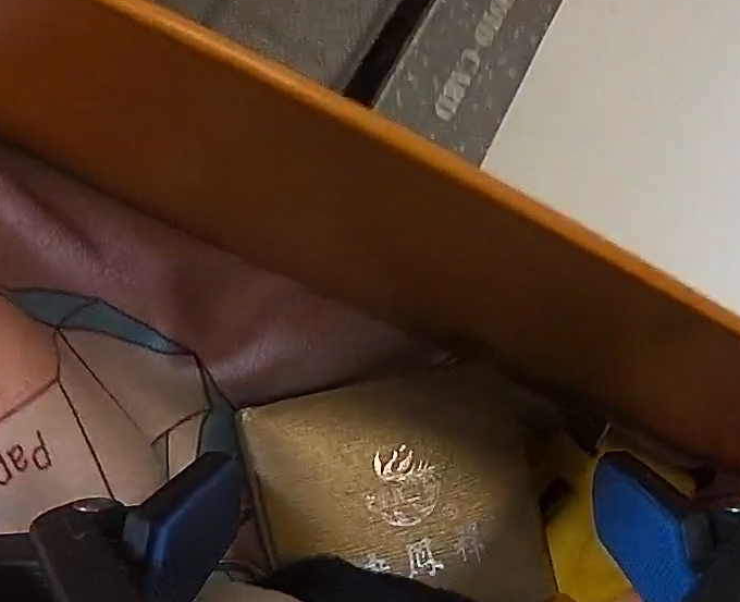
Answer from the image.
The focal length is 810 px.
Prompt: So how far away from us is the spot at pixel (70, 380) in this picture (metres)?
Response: Looks like 0.145 metres.

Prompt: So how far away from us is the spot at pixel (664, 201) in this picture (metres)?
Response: Looks like 0.205 metres.

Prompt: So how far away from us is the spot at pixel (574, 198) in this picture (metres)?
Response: Looks like 0.195 metres.

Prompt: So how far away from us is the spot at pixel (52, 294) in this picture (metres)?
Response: Looks like 0.147 metres.

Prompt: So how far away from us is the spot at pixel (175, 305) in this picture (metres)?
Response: Looks like 0.160 metres.

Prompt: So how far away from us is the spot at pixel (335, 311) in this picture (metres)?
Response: Looks like 0.169 metres.

